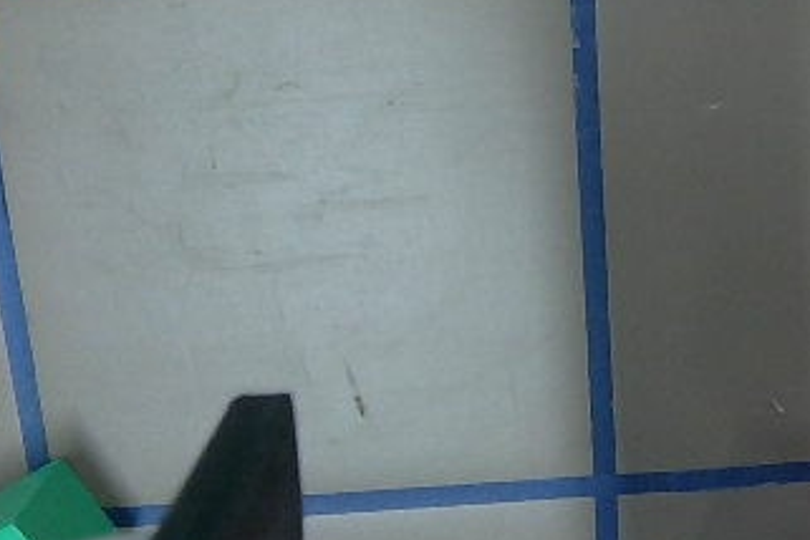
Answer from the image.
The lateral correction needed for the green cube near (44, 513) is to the left.
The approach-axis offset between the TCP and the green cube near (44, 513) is 27.9 cm.
